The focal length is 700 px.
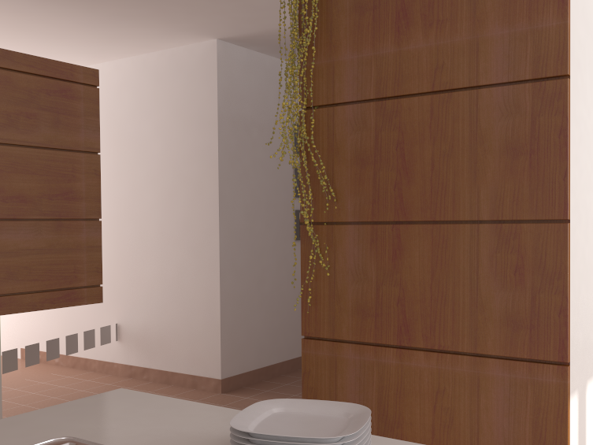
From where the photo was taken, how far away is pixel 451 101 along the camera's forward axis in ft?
7.01

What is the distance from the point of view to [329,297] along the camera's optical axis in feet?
7.83

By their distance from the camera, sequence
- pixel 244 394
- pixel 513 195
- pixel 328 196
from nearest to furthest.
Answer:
pixel 513 195 → pixel 328 196 → pixel 244 394

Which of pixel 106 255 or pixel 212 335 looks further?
pixel 106 255

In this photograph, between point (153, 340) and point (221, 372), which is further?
point (153, 340)

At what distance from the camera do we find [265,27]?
15.3 feet

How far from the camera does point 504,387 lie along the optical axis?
80.5 inches

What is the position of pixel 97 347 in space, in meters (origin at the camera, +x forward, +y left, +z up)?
(5.67, 1.63, -1.02)

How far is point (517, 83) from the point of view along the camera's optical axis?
2.05 metres

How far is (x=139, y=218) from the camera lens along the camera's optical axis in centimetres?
538

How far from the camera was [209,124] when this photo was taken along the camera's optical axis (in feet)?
16.3

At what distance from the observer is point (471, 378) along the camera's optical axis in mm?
2103

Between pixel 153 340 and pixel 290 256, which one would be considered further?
pixel 290 256

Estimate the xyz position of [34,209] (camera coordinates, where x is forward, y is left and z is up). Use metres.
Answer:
(3.27, 1.23, 0.06)

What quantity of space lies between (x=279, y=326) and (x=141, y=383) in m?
1.14

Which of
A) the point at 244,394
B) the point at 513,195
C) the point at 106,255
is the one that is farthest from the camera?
the point at 106,255

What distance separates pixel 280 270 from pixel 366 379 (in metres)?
3.25

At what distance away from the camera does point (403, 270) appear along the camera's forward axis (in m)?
2.23

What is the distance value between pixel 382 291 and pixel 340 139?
1.73 ft

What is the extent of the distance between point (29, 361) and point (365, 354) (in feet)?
9.94

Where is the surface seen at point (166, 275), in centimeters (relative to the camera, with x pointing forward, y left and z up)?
(522, 97, -40)

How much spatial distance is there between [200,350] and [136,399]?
3.49 meters

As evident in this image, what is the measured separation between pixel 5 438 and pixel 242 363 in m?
3.87
